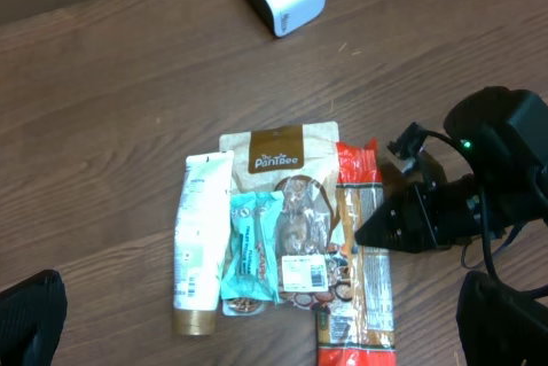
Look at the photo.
Q: Roughly how far is the white tube at pixel (202,222) from the teal packet at pixel (250,275) in the actual scene?
A: 0.085 m
Q: How wide do my fingers need to spread to hold the white tube at pixel (202,222)?
A: 0.063 m
Q: How much does the white tube at pixel (202,222) measure along its longest side?
A: 0.216 m
